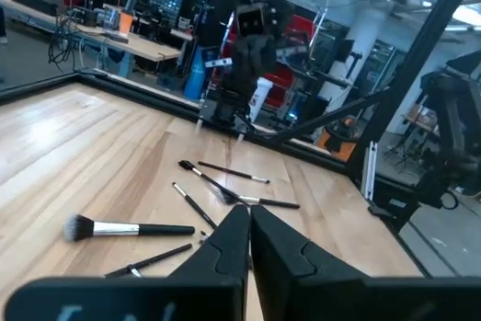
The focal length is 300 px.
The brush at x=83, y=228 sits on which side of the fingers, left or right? Left
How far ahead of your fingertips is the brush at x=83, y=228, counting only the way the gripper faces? Approx. 0.160 m
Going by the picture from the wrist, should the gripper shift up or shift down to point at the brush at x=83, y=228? Down
